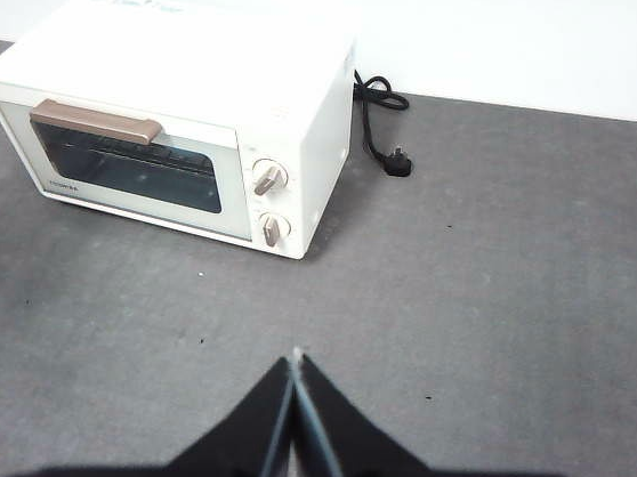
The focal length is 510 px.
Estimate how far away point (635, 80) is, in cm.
75.0
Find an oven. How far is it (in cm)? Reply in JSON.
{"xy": [209, 65], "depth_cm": 53.3}
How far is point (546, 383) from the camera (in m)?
0.529
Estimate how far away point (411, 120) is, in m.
0.807
